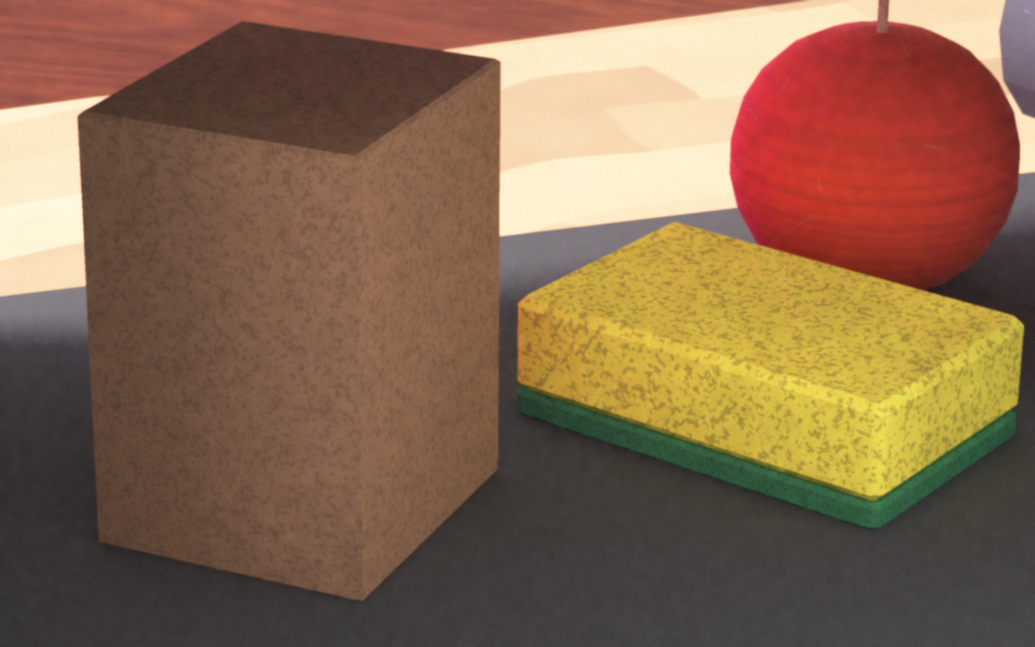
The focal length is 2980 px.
Is the sponge @ (x=770, y=371) less than 30 inches out from the lens? Answer: yes
I'm wondering how far the box @ (x=293, y=302) is from the sponge @ (x=770, y=371). Answer in inches. Roughly is fine. Answer: 4 inches
is the box @ (x=293, y=302) further away than 10 inches from cam Answer: yes
At what distance from the camera does point (x=463, y=426) appear? Answer in inches. Roughly is fine. Answer: 23 inches
Which lies at the greater depth: point (x=995, y=9) or point (x=435, y=522)? Answer: point (x=995, y=9)
distance camera point (x=1012, y=46)
Answer in inches. Roughly is fine. Answer: 40 inches
what is distance of point (x=81, y=342) to the camera
Answer in inches. Roughly is fine. Answer: 26 inches
